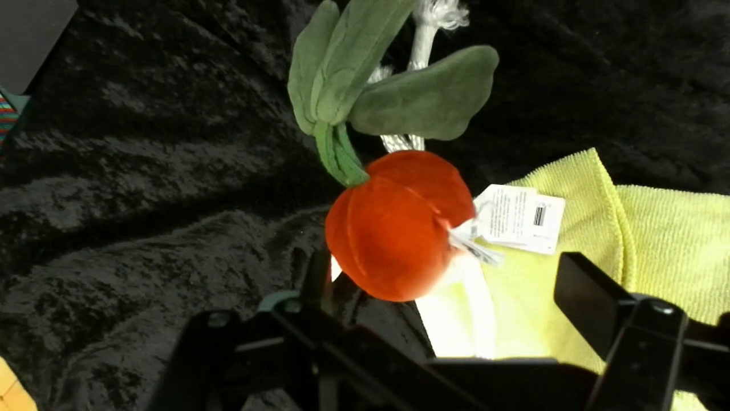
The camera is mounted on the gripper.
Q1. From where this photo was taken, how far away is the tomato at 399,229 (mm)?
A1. about 186 mm

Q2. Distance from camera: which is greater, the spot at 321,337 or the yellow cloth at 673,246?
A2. the yellow cloth at 673,246

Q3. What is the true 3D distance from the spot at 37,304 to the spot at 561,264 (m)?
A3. about 0.451 m

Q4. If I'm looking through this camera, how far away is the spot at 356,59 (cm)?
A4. about 18.9 cm

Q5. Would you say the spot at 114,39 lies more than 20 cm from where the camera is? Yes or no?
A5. yes

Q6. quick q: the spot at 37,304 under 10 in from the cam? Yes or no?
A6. no

